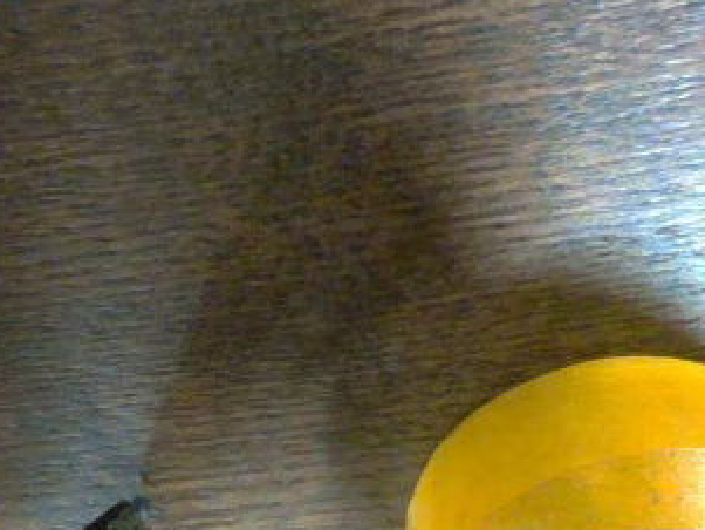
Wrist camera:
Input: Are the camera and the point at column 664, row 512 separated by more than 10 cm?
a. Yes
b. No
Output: b
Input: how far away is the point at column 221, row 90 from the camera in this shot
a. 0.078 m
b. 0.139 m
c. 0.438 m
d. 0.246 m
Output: a
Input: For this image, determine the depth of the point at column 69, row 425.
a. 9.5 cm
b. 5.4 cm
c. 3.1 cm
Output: a
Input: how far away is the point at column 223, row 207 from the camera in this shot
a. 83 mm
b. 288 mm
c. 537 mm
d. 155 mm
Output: a
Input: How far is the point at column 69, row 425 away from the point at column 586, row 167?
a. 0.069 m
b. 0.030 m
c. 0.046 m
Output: a
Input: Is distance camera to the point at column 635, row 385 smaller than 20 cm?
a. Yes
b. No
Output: a
